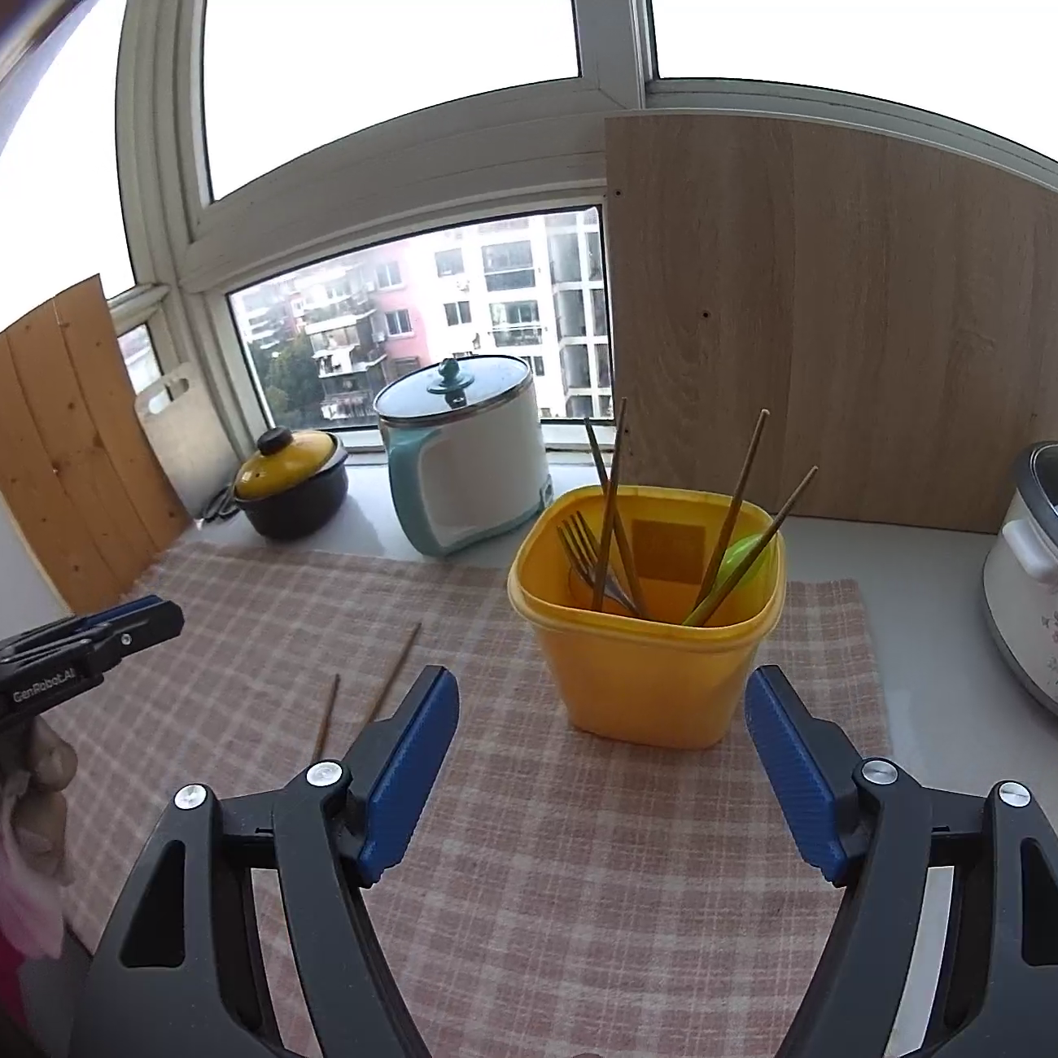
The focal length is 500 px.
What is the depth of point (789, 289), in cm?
39.6
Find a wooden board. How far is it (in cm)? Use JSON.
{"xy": [903, 299], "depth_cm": 37.0}
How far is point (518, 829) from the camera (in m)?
0.280
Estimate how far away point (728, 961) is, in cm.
20.1
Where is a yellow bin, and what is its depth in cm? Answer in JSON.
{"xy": [632, 681], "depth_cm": 26.1}
